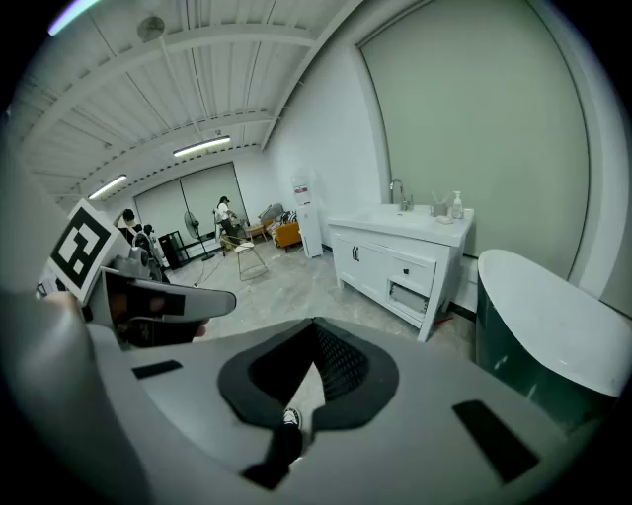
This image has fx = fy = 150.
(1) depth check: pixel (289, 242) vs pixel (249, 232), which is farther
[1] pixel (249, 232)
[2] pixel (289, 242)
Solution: [1] pixel (249, 232)
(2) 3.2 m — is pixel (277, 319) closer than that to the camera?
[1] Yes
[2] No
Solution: [1] Yes
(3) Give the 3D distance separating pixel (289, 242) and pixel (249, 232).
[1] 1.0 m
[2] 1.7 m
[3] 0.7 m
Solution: [2] 1.7 m
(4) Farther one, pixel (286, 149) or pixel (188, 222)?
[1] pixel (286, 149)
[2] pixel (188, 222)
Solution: [2] pixel (188, 222)
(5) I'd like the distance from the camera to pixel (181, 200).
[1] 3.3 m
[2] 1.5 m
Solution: [1] 3.3 m
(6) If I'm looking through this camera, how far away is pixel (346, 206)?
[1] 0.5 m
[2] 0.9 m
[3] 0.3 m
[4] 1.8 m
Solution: [4] 1.8 m
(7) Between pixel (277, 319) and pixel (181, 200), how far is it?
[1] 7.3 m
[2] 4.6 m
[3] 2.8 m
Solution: [2] 4.6 m
